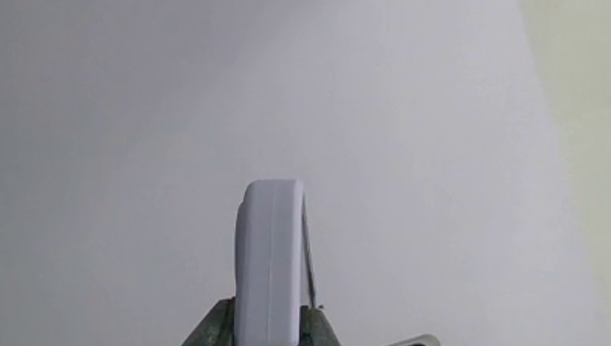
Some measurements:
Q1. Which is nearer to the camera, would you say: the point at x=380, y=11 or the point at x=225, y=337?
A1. The point at x=225, y=337

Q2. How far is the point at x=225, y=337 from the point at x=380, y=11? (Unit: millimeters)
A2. 854 mm

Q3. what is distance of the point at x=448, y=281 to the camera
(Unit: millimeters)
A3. 903 mm

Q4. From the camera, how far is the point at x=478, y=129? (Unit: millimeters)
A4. 930 mm

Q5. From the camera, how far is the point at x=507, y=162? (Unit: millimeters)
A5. 932 mm

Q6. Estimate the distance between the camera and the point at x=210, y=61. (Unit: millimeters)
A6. 885 mm

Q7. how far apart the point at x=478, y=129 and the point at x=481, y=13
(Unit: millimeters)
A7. 160 mm

